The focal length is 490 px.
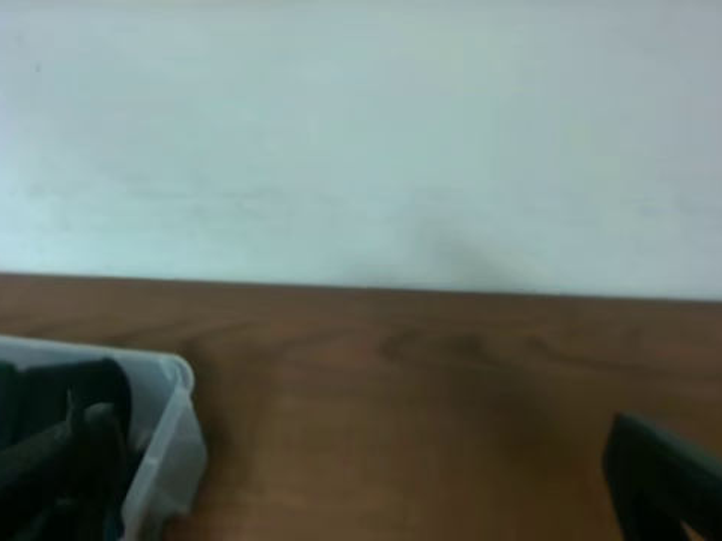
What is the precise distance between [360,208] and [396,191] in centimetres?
4.8

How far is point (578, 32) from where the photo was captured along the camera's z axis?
412 mm

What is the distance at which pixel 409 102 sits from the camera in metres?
0.470

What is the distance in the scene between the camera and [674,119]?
0.453 metres

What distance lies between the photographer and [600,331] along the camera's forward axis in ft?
1.895

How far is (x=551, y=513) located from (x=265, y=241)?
1.401 ft

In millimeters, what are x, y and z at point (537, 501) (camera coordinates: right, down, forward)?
(165, 215, 451)

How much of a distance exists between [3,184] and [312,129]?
0.398 metres

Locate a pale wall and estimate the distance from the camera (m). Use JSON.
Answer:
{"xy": [367, 136], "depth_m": 0.499}

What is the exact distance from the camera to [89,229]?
629mm

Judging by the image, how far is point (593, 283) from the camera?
607 millimetres

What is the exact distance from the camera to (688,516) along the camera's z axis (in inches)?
2.88

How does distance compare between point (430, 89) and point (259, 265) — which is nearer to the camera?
point (430, 89)

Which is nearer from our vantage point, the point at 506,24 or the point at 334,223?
the point at 506,24

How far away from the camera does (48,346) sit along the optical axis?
426 millimetres

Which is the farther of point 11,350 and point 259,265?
point 259,265

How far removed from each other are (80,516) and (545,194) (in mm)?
521

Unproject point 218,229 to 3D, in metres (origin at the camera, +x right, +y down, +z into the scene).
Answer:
(-0.176, -0.052, 0.607)
